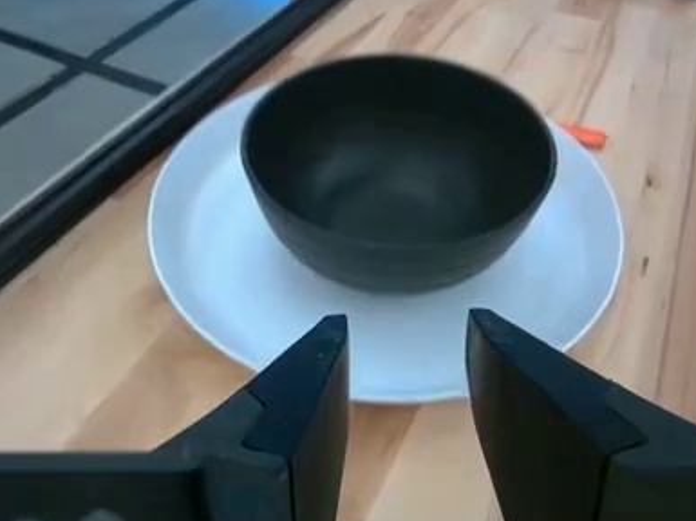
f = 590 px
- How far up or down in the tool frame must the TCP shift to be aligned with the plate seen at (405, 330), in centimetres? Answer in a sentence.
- The up/down offset of the plate seen at (405, 330) from the tool axis, in the end effector's frame, is 8.6 centimetres down.
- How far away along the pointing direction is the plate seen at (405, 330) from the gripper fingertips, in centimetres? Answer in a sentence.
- The fingertips would draw even with the plate seen at (405, 330) after a forward move of 15.8 centimetres.
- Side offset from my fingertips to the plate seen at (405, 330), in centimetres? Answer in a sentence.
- The side-to-side move that centers the gripper on the plate seen at (405, 330) is 1.6 centimetres to the right.
